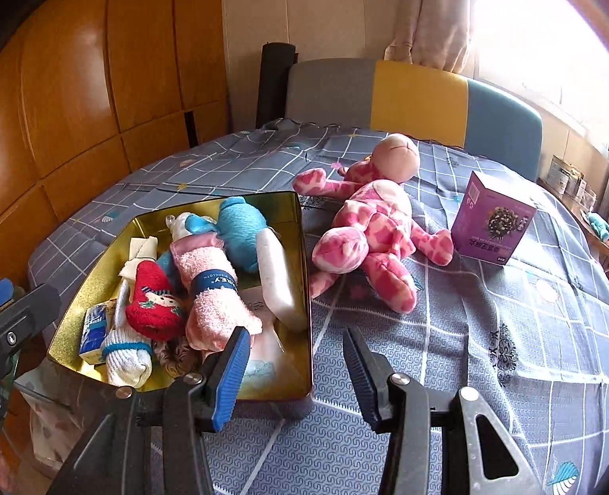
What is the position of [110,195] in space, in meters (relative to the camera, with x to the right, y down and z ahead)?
(-0.609, -0.181, 0.577)

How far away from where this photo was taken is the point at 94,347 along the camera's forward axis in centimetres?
16.3

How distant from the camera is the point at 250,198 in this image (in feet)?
1.10

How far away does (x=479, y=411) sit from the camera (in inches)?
2.00

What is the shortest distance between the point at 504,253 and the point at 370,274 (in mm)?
251

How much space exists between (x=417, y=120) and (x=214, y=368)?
3.201ft

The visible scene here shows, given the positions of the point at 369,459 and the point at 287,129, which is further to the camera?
the point at 287,129

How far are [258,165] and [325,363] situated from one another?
1.634 ft

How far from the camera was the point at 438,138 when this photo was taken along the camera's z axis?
749mm

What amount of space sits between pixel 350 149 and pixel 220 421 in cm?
69.0

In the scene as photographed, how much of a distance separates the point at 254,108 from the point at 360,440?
1516 mm

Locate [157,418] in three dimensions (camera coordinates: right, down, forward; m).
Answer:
(-0.047, 0.053, 0.052)

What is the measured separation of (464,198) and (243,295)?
13.25 inches

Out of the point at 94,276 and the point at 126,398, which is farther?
the point at 94,276

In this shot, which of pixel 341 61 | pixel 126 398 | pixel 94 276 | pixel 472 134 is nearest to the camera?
pixel 126 398

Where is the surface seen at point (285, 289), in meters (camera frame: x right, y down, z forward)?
(-0.015, 0.032, 0.186)

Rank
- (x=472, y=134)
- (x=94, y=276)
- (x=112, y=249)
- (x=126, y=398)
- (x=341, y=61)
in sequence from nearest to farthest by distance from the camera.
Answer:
(x=126, y=398) < (x=94, y=276) < (x=112, y=249) < (x=472, y=134) < (x=341, y=61)

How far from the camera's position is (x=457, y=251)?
0.32 m

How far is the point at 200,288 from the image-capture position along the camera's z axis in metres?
0.19

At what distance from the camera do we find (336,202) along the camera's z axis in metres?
0.41

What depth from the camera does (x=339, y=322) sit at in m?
0.23

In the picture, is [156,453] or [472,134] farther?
[472,134]

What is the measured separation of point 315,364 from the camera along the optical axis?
0.19 m
